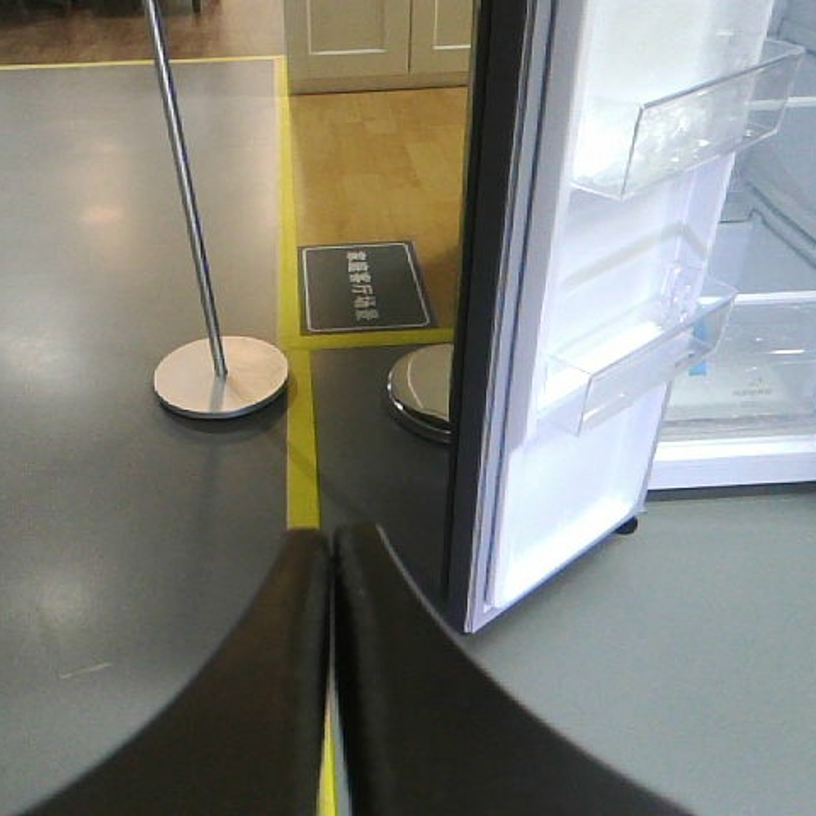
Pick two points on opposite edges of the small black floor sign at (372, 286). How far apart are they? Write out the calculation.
Real span ~ 28.5 cm
Opposite edges: (303, 290), (420, 284)
Span in pixels = sqrt((420 - 303)**2 + (290 - 284)**2) = 117 px
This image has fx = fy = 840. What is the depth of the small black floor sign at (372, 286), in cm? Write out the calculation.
Depth = focal length * real span / span in pixels = 840 * 28.5 / 117 = 204.6 cm
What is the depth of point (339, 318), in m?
1.920
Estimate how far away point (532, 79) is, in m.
0.717
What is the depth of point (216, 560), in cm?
132.2
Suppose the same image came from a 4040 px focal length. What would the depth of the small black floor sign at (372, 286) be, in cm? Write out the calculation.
Depth = focal length * real span / span in pixels = 4040 * 28.5 / 117 = 984.1 cm
